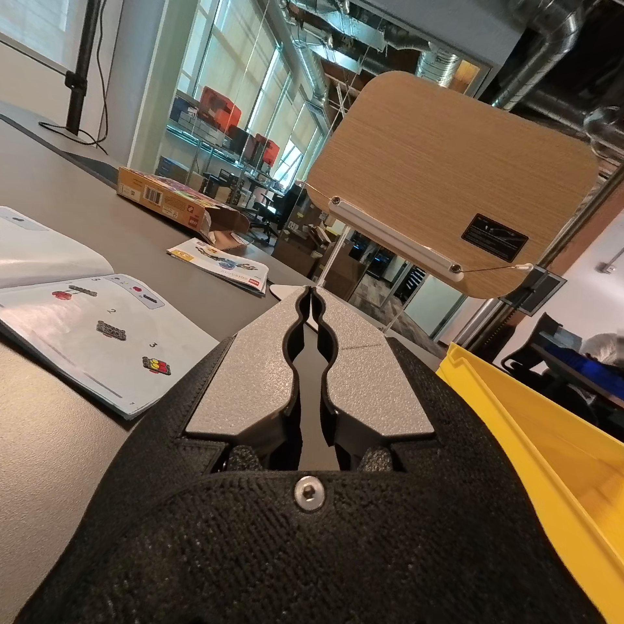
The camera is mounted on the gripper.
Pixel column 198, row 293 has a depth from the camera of 0.30m.
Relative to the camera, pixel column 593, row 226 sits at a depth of 2.16m.
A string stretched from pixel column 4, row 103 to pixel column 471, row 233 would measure 0.99m.
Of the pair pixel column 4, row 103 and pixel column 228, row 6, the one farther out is pixel column 228, row 6.
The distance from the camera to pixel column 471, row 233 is 0.35m.
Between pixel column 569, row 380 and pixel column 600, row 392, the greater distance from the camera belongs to pixel column 569, row 380.
